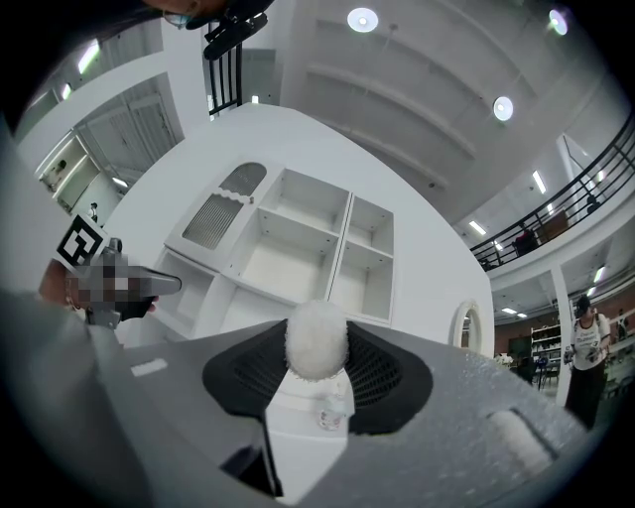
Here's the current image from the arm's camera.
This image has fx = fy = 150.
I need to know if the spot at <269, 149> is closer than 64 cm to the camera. no
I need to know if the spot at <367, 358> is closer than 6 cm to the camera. no
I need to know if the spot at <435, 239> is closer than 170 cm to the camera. yes
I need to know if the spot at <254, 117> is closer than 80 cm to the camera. no
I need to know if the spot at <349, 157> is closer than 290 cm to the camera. yes
